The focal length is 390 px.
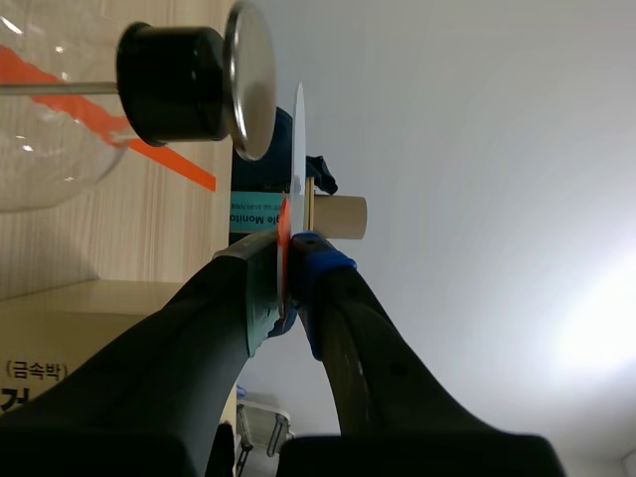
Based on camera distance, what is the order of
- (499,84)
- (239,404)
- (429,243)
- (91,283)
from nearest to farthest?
(91,283) → (499,84) → (429,243) → (239,404)

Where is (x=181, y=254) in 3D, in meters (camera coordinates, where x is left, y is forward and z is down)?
(0.155, 0.421, 0.020)

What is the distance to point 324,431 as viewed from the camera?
2.259 m

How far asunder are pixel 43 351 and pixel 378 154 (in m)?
1.000

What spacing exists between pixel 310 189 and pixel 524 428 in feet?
6.873

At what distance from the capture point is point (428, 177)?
1129 millimetres

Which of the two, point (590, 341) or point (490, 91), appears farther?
point (590, 341)

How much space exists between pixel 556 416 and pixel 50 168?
7.736 feet

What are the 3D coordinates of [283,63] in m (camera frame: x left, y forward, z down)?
(0.101, 0.967, -0.433)

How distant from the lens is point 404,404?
0.197 feet

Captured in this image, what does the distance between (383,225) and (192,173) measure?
0.888m

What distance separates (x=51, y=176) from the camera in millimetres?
241

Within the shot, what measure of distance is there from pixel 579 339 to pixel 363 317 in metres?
1.793

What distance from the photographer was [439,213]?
120.6 centimetres

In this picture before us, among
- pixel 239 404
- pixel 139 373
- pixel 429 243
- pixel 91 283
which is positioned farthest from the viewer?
pixel 239 404

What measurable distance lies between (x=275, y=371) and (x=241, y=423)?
541 mm

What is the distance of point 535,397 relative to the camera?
182.9 centimetres

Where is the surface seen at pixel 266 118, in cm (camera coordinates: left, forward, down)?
(2.2, 14.7, -4.4)

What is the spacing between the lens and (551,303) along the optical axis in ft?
4.609

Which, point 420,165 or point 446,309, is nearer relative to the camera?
point 420,165

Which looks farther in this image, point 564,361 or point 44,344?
point 564,361

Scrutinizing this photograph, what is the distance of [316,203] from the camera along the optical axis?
0.684 meters

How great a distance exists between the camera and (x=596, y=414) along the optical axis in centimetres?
186.9
